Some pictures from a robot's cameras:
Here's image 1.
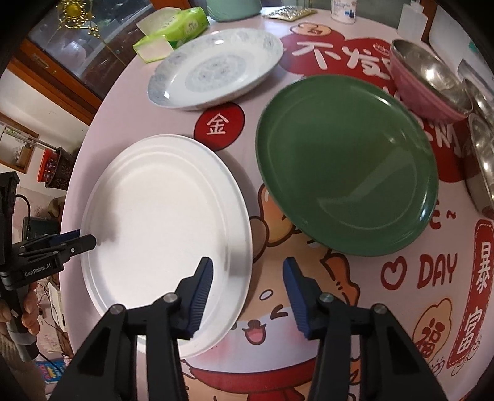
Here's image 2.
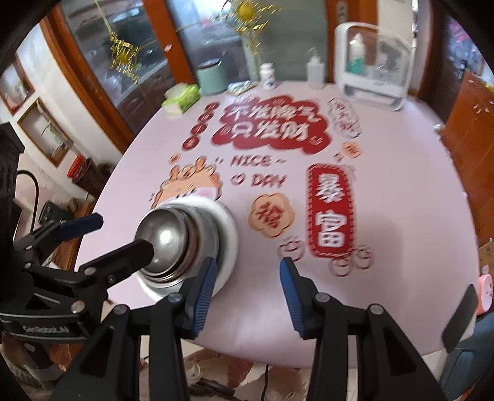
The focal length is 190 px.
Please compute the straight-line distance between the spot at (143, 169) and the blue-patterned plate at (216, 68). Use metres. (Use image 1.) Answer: 0.160
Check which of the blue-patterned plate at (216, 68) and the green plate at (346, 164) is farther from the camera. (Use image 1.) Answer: blue-patterned plate
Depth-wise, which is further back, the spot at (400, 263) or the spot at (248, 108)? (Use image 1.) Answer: spot at (248, 108)
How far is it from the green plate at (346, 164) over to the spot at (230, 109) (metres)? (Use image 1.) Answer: 0.128
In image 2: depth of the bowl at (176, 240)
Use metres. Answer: 0.258
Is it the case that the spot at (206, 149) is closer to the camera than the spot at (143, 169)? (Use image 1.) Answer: Yes
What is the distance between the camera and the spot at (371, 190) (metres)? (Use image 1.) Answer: 0.134
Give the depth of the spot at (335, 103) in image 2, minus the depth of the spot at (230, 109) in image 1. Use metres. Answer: 0.323
